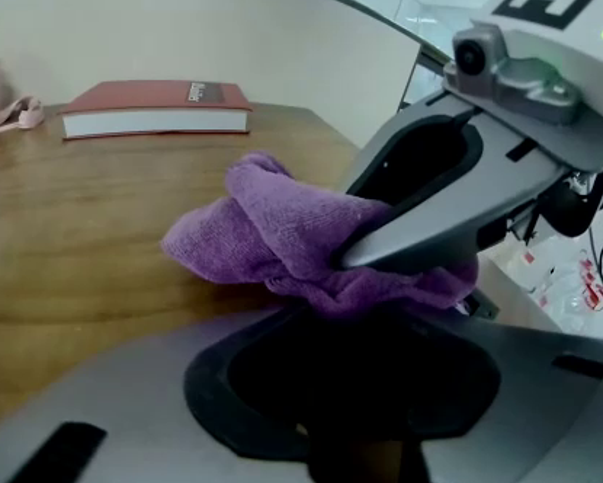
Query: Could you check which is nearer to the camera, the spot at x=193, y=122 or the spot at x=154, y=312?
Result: the spot at x=154, y=312
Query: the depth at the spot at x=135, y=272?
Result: Depth: 11.9cm.
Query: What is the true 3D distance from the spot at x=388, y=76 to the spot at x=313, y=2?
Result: I get 28.3cm.
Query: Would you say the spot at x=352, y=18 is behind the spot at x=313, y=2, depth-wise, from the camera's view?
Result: yep
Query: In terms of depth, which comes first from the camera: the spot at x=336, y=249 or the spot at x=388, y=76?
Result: It's the spot at x=336, y=249.
